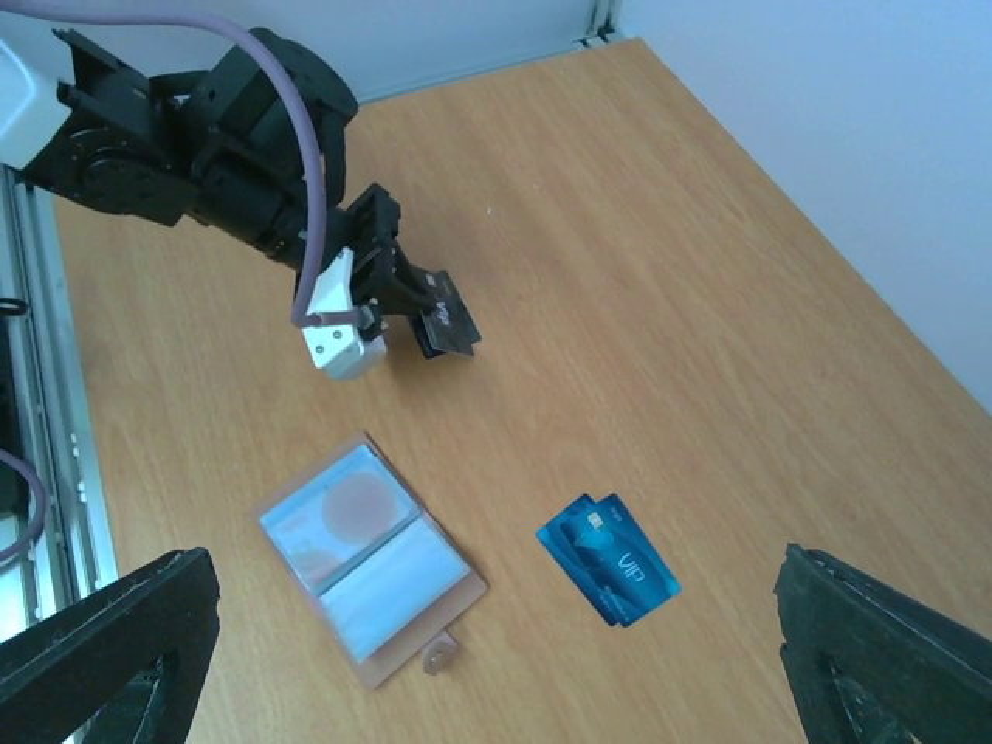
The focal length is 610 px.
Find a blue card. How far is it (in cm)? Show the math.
Position in the image: (608, 557)
Edges: (570, 506), (647, 613)
Apparent span = sqrt((647 - 570)**2 + (613 - 506)**2) = 132 px
Physical span ~ 9.3 cm
Depth = focal length * physical span / apparent span = 610 * 9.3 / 132 = 43.0 cm
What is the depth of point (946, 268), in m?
0.52
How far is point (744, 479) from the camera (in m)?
0.49
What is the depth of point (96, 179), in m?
0.32
